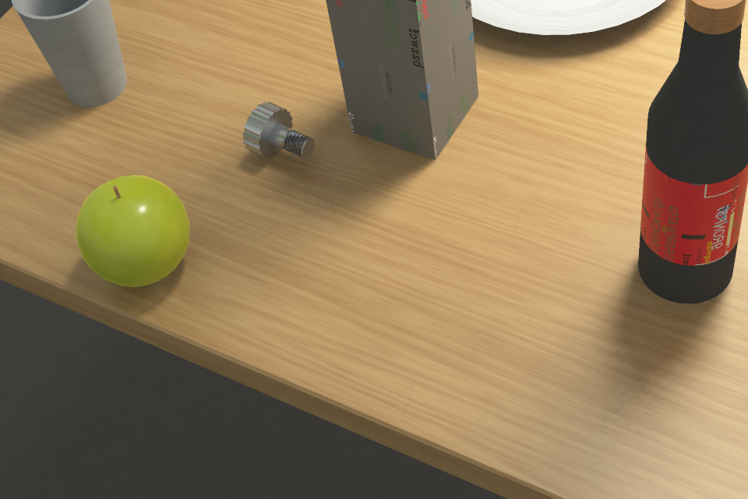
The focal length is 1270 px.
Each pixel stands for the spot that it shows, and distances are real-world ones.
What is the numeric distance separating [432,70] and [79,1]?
0.298m

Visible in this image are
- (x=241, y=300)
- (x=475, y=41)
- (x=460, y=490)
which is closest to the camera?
(x=241, y=300)

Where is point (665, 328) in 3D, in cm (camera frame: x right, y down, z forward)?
(18.2, 4.9, 79.7)

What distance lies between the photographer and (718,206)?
0.734 m

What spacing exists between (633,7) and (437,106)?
0.627ft

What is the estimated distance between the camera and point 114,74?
0.974m

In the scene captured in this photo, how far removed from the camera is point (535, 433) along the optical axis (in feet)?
2.502

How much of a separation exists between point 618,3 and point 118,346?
1.226 m

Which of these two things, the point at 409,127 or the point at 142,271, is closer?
the point at 142,271

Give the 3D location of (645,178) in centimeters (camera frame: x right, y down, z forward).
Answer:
(16.1, -4.2, 75.4)

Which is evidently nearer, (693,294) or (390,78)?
(693,294)

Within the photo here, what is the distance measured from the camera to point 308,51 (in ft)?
3.266

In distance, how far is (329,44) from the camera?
998 mm

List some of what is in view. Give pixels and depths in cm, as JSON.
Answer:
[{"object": "bolt", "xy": [274, 132], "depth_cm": 90.9}]

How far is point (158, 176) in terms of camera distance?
0.932 meters

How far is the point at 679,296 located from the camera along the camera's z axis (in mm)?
803

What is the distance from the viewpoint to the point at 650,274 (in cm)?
80.5

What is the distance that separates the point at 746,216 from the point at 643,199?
0.110m
